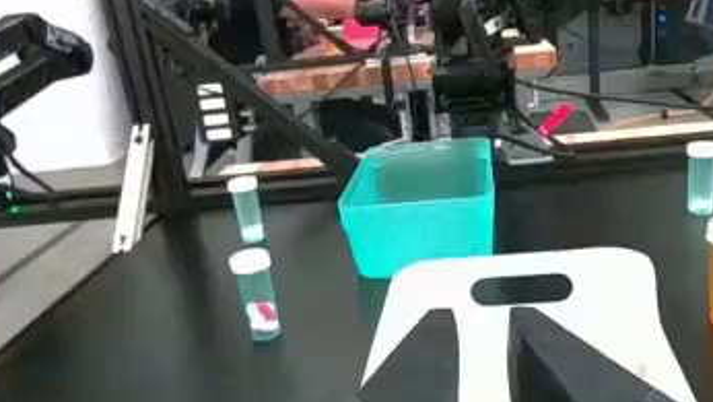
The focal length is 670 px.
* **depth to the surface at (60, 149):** 153.8 in.
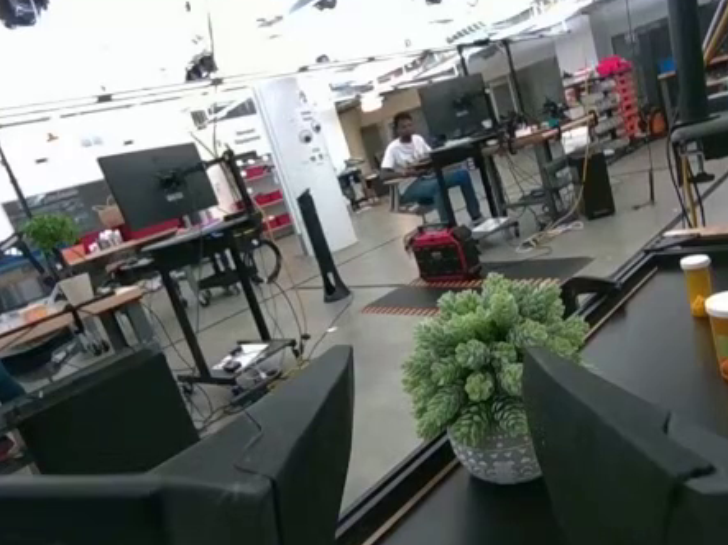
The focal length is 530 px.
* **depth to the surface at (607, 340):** 23.5 in.
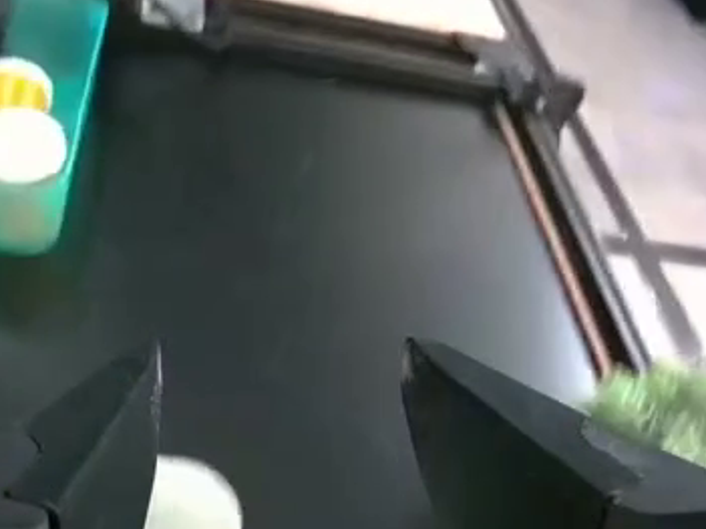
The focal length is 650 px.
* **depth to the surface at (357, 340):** 15.7 in.
